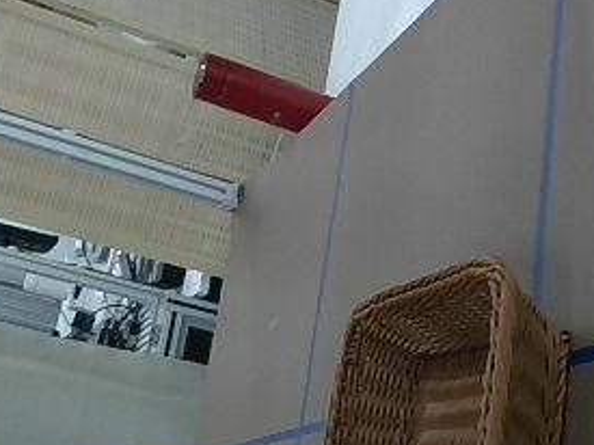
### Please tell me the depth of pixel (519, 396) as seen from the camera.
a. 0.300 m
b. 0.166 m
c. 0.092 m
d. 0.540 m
d. 0.540 m

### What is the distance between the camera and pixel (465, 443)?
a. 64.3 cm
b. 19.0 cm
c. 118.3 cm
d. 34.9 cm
a. 64.3 cm

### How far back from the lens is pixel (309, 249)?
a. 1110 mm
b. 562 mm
a. 1110 mm

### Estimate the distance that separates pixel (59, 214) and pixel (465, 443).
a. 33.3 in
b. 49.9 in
b. 49.9 in

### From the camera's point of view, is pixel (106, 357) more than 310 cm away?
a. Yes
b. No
b. No

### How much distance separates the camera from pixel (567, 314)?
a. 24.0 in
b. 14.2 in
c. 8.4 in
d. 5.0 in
a. 24.0 in

